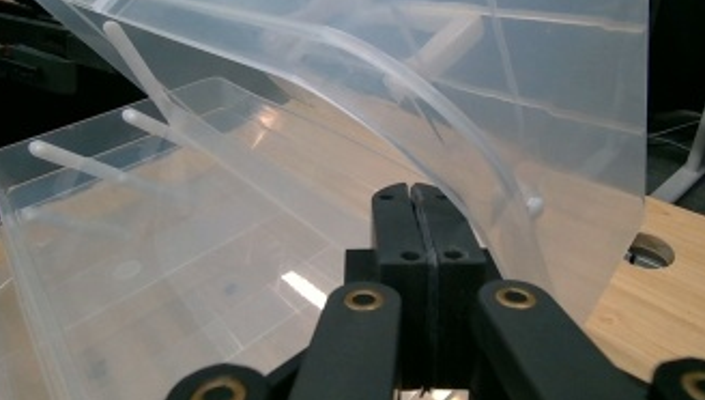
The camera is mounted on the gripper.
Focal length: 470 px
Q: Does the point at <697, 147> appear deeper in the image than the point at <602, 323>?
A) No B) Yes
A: B
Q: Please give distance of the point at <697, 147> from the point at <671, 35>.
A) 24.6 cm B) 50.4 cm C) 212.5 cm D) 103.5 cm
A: B
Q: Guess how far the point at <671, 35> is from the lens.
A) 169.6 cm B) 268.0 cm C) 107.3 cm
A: A
